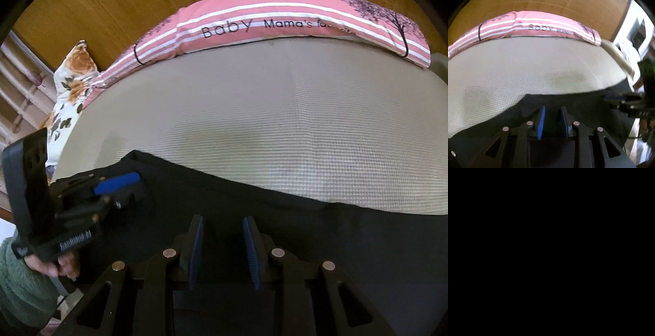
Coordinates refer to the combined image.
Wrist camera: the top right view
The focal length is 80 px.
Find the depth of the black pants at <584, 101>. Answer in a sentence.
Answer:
The black pants at <584, 101> sits 6.2 inches from the camera.
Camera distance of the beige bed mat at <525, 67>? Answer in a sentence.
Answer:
From where the picture was taken, the beige bed mat at <525, 67> is about 6.7 inches away.
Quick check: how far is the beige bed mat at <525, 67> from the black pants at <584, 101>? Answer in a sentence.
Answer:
In the real scene, the beige bed mat at <525, 67> and the black pants at <584, 101> are separated by 5.8 inches, point to point.
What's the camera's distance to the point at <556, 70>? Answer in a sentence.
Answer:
The camera sees the point at <556, 70> at a depth of 7.4 inches.
